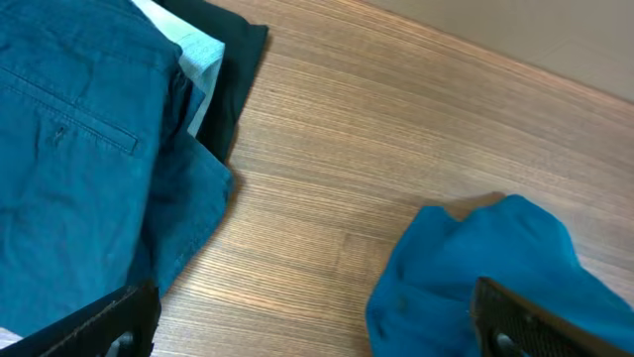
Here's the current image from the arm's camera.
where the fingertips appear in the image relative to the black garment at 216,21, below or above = below
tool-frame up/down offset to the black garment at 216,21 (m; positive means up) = 0.073
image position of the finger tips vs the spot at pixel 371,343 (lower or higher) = higher
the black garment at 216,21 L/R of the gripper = left
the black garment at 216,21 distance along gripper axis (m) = 0.320
